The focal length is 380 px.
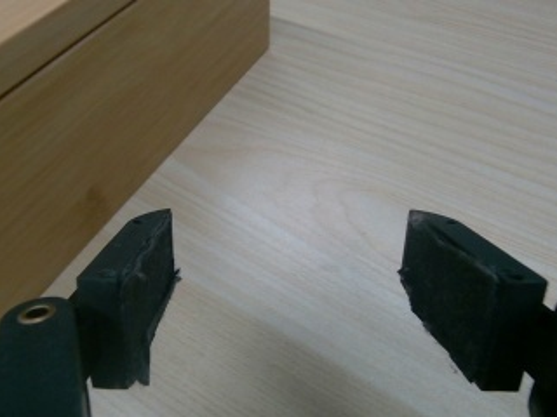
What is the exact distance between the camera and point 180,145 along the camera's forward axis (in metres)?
0.188

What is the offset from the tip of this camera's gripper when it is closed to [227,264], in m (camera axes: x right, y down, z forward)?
(-0.023, 0.017, 0.042)

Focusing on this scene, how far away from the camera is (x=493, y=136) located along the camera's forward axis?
19.6 cm

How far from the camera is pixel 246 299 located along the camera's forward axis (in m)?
0.146

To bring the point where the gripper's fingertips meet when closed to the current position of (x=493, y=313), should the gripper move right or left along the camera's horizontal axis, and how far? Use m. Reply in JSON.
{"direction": "right", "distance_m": 0.037}

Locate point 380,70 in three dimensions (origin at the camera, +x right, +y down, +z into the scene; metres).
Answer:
(0.059, -0.080, 0.223)

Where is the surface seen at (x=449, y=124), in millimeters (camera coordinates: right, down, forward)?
(88, -44, 200)

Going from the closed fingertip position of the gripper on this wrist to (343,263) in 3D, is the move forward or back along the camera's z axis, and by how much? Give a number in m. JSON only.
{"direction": "forward", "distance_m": 0.043}

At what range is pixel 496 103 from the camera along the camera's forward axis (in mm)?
209

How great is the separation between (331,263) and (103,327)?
0.344 feet

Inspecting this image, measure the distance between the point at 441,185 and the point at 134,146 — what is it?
5.46 inches

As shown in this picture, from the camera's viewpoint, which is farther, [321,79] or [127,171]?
[321,79]

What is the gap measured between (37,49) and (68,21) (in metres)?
0.013

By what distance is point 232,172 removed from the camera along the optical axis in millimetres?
180

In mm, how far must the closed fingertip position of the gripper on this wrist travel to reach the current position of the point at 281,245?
48

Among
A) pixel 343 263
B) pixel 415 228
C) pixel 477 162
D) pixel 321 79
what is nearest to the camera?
pixel 415 228

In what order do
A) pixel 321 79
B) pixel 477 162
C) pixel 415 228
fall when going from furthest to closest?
pixel 321 79 → pixel 477 162 → pixel 415 228

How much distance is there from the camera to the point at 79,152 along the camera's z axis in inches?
5.17

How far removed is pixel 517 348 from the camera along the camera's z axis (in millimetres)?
72

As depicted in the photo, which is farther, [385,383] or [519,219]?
[519,219]

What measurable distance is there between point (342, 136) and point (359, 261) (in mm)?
69

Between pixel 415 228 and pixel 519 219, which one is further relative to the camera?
pixel 519 219

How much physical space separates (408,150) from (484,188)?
0.125 feet

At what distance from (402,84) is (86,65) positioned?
167 mm

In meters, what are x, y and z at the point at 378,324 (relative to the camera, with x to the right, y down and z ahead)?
(0.037, 0.043, 0.143)

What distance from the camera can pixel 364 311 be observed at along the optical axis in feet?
0.477

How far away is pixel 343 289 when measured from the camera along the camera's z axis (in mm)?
150
